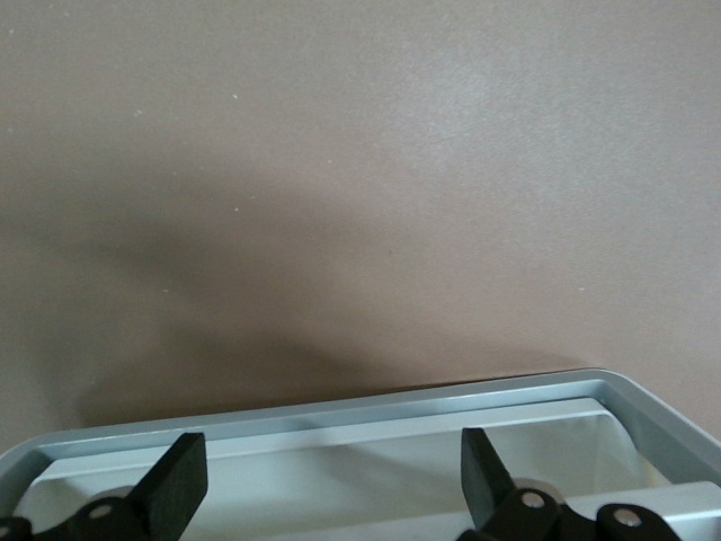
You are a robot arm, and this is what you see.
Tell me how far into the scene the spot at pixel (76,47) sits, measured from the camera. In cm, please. 16.7
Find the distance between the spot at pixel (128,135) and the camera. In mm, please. 177
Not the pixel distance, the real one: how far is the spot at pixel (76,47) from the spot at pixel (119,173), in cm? 4.8
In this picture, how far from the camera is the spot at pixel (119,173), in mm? 181
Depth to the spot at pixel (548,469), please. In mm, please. 190
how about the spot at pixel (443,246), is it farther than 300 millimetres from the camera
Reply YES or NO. NO
